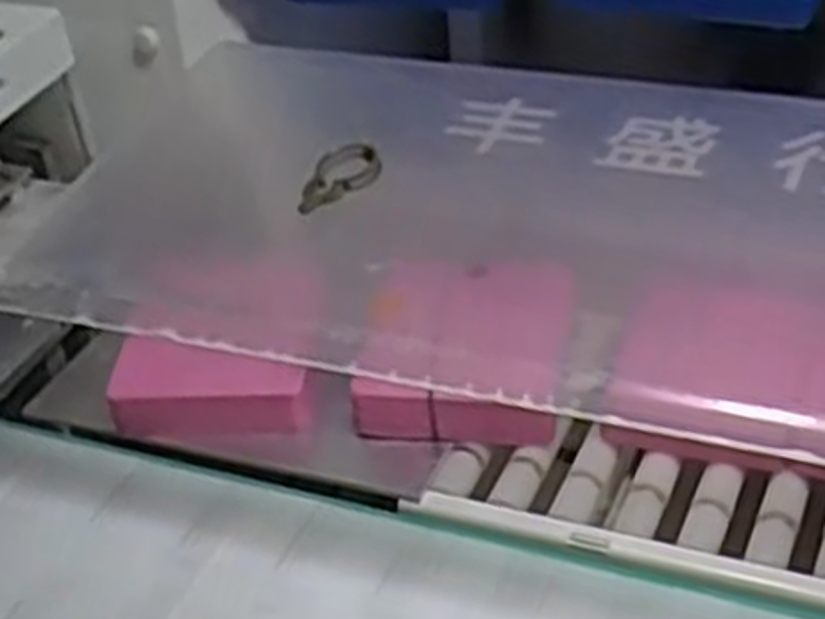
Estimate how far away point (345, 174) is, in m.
0.424
